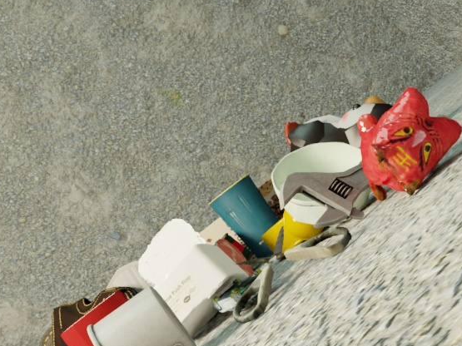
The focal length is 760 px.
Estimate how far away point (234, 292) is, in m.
0.77
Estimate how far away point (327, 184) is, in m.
0.85
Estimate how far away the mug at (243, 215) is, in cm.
118.3
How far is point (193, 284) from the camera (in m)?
0.82
